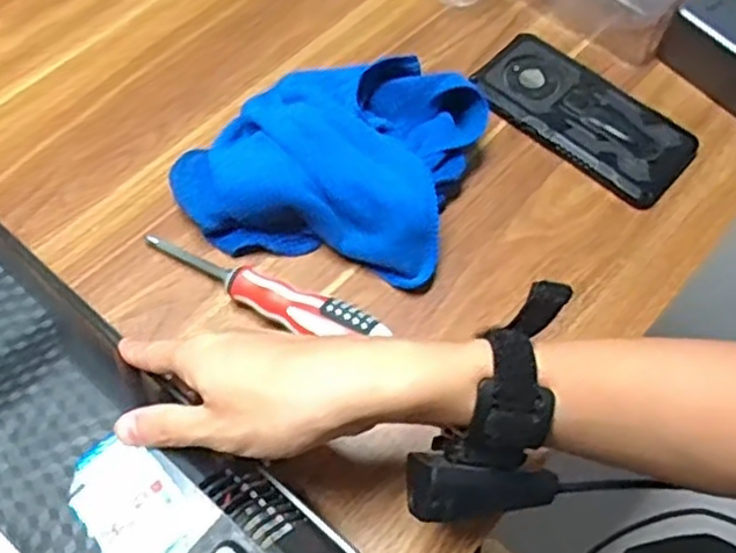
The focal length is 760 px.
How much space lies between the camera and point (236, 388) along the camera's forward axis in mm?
346

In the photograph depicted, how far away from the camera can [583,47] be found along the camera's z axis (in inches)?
25.05

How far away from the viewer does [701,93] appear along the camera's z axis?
2.019ft

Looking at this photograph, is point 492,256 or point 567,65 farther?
point 567,65

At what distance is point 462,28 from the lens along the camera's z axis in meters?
0.651

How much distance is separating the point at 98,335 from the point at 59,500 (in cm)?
10.6

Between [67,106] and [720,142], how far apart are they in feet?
1.652

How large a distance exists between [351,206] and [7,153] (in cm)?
26.1

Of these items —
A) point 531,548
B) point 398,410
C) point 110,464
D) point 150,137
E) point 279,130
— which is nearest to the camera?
point 398,410

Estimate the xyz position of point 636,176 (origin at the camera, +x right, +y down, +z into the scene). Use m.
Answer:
(0.194, -0.073, 0.552)

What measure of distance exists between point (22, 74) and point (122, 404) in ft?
1.116

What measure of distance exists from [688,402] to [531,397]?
74mm

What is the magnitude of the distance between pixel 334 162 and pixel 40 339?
0.210m

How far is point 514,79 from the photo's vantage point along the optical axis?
601 mm

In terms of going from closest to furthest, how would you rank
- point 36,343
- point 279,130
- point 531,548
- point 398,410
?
1. point 398,410
2. point 36,343
3. point 279,130
4. point 531,548

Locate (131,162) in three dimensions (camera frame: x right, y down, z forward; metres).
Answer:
(-0.173, -0.084, 0.561)

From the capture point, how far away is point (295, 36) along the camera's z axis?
632 mm

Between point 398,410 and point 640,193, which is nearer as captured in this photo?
point 398,410

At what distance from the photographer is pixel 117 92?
23.44 inches

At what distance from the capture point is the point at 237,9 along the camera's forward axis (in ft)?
2.110

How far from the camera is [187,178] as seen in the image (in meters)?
0.506

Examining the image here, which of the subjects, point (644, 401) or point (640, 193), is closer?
point (644, 401)

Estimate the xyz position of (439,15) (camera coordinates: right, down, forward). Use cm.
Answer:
(6.1, -22.4, 65.7)
